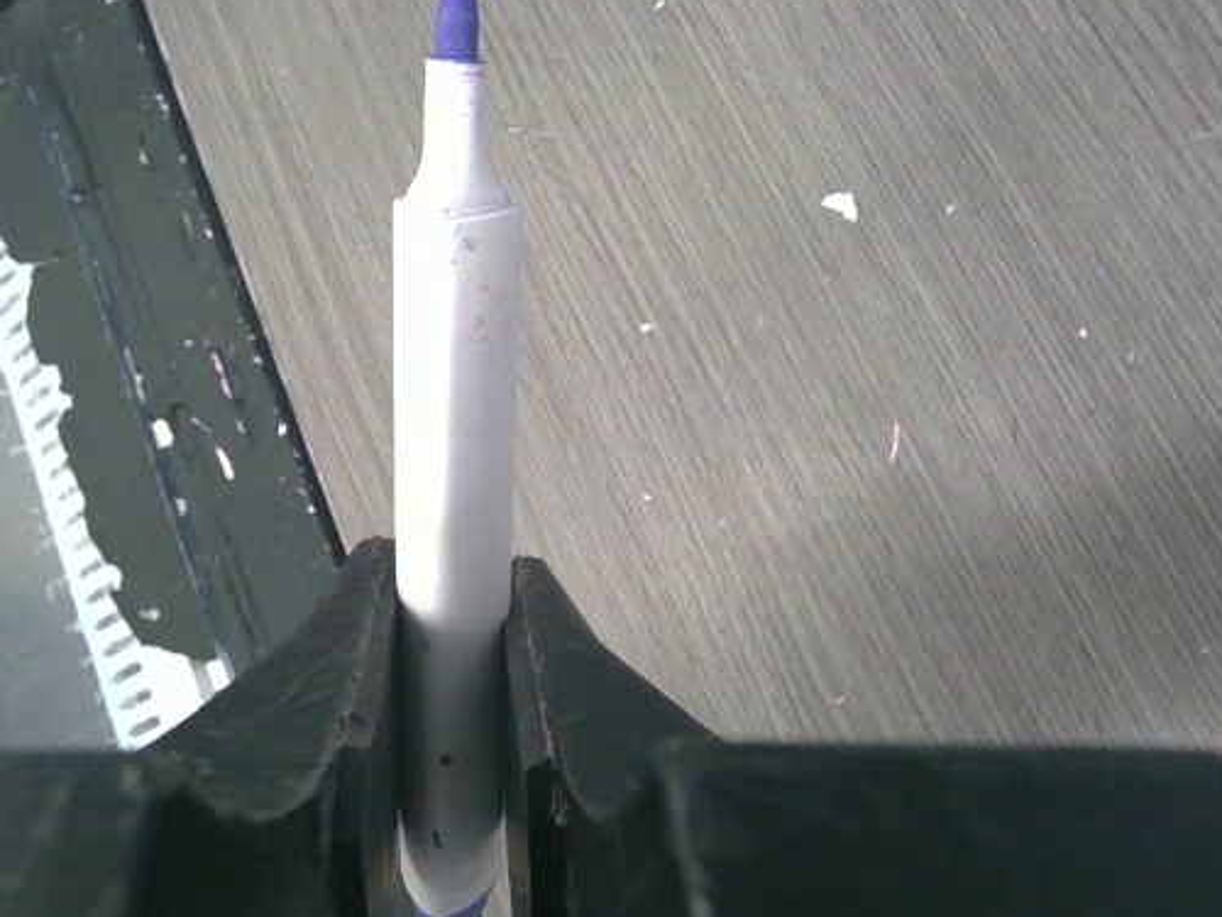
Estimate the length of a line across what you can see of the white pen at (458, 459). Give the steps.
Real size ≈ 1.2 cm
Opposite edges: (394, 459), (514, 459)
Size in the image = 514 - 394 = 120 px
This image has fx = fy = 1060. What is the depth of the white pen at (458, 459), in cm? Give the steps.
Depth = focal length · real size / size in the image = 1060 · 1.2 / 120 = 10.6 cm
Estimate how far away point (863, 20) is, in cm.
28.1
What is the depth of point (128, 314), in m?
0.413
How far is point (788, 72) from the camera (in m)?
0.291
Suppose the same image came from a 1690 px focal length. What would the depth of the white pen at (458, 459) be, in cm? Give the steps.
Depth = focal length · real size / size in the image = 1690 · 1.2 / 120 = 16.9 cm
